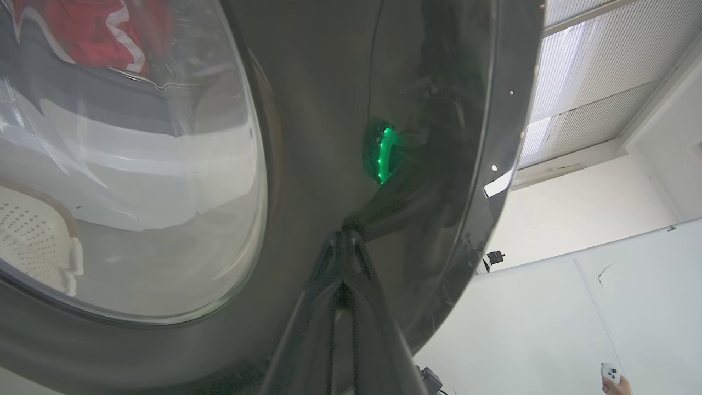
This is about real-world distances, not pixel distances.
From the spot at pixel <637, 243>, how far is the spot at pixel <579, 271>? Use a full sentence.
The real-world distance between the spot at pixel <637, 243> and the spot at pixel <579, 271> is approximately 0.27m.

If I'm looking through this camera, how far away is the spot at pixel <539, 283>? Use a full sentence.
The z-distance from the camera to the spot at pixel <539, 283> is 1.25m.

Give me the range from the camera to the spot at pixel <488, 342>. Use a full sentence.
From the viewpoint of this photo, the spot at pixel <488, 342> is 1.24m away.

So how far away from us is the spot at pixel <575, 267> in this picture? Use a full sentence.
Relative to the camera, the spot at pixel <575, 267> sits at a depth of 1.21m.

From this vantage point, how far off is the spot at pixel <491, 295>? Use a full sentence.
The spot at pixel <491, 295> appears at a camera distance of 1.32m.

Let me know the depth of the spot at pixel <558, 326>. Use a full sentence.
The camera sees the spot at pixel <558, 326> at a depth of 1.16m.

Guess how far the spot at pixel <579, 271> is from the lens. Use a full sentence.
The estimated depth of the spot at pixel <579, 271> from the camera is 1.20m.

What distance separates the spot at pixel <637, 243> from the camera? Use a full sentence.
The spot at pixel <637, 243> lies at roughly 1.12m from the camera.

